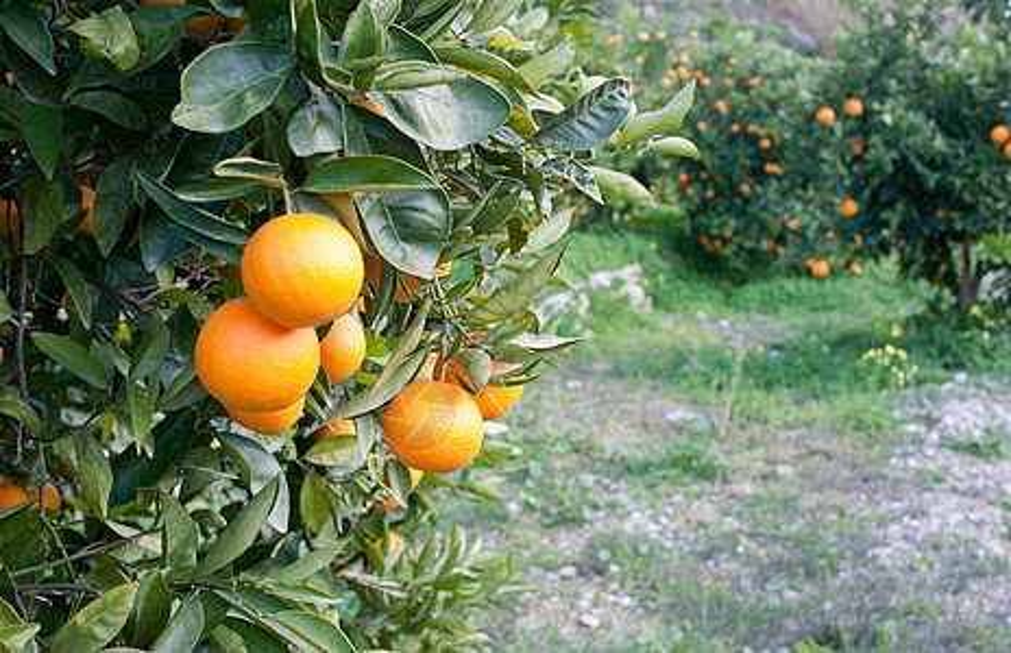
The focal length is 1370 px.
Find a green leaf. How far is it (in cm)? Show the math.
Location: (447, 114)
Opposite edges: (384, 114), (510, 112)
Size in the image = sqrt((510 - 384)**2 + (114 - 112)**2) = 126 px
Real size ~ 8.7 cm
Depth = focal length * real size / size in the image = 1370 * 8.7 / 126 = 94.6 cm
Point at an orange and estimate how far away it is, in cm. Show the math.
Location: (256, 360)
Opposite edges: (197, 338), (314, 379)
Size in the image = sqrt((314 - 197)**2 + (379 - 338)**2) = 124 px
Real size ~ 8.6 cm
Depth = focal length * real size / size in the image = 1370 * 8.6 / 124 = 95.0 cm
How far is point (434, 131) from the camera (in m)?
0.934
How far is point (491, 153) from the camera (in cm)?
110.2
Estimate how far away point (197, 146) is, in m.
1.013
